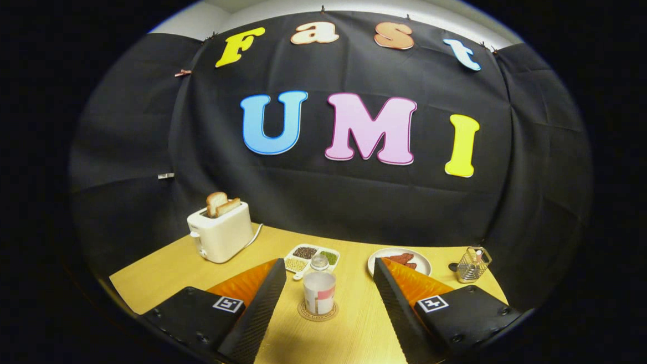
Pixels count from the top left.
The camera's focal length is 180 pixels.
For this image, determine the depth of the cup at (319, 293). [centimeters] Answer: It's 24.8 cm away.
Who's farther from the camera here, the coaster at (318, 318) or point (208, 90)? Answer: Point (208, 90) is the more distant one.
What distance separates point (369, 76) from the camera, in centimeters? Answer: Around 58.0 cm.
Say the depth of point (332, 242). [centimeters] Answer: Its depth is about 59.1 cm.
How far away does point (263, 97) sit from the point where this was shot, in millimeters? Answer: It's about 678 mm away.
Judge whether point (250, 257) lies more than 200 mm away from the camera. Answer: Yes.
